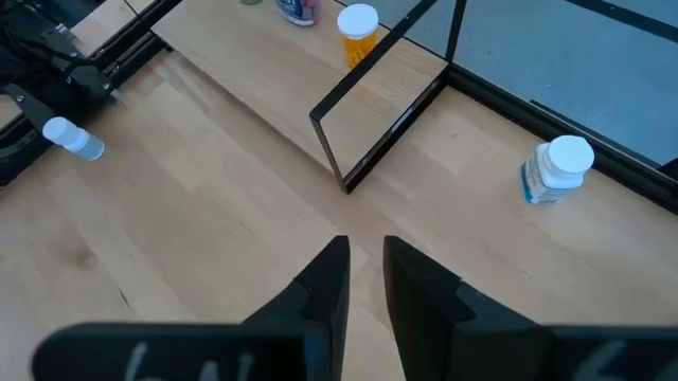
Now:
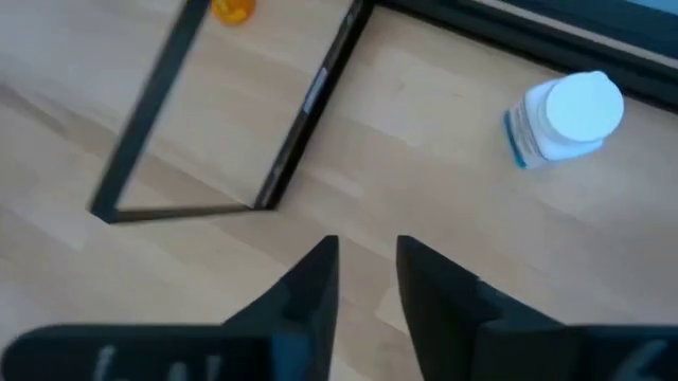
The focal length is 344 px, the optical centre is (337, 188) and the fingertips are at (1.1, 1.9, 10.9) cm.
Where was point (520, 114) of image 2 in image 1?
[532, 160]
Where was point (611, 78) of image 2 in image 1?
[588, 142]
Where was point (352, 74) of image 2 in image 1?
[423, 120]
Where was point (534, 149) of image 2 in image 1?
[538, 181]
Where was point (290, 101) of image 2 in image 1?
[384, 122]
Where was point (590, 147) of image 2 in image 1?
[575, 183]
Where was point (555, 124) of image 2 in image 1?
[552, 159]
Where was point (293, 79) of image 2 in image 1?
[389, 110]
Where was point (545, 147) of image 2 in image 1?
[545, 178]
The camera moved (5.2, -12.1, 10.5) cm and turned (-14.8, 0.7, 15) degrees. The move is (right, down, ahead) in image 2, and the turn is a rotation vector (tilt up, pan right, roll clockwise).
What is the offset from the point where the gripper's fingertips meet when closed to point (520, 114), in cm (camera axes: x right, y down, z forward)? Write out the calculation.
Same point in image 1: (532, 160)
Lens distortion: small
Without the rotation = (532, 160) rotated by (14.8, -0.7, -15) degrees = (514, 14)
Disparity in y = 14 - 114 = -100 px
Pixels from centre = 14 - 188 = -174 px
Depth = (focal length * move down - pixels from centre * move ahead) / disparity = (344 * (-12.1) - (-174) * 10.5) / (-100) = (-4162.4 - (-1827)) / (-100) = -2335.4 / (-100) = 23.4 cm
Right of the camera ~ 12.7 cm
Down from the camera ~ -5.1 cm
From the fingertips = (right, down, depth) - fingertips = (12.7, -5.1, 23.4) - (1.1, 1.9, 10.9) = (11.6, -7.0, 12.5) cm
Would the fingertips close on that exact spot? no
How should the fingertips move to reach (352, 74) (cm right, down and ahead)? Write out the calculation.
Same point in image 1: (423, 120)
Lens distortion: small
Without the rotation = (423, 120) rotated by (14.8, -0.7, -15) degrees = (392, -1)
Disparity in y = -1 - 74 = -75 px
Pixels from centre = -1 - 188 = -189 px
Depth = (focal length * move down - pixels from centre * move ahead) / disparity = (344 * (-12.1) - (-189) * 10.5) / (-75) = (-4162.4 - (-1984.5)) / (-75) = -2177.9 / (-75) = 29.0 cm
Right of the camera = (x - centre x) * depth / focal length = (352 - 337) * 29.0 / 344 = 1.3 cm
Down from the camera = (y - centre y) * depth / focal length = (74 - 188) * 29.0 / 344 = -9.6 cm
From the fingertips = (right, down, depth) - fingertips = (1.3, -9.6, 29.0) - (1.1, 1.9, 10.9) = (0.2, -11.5, 18.1) cm
Would the fingertips close on that exact spot? no
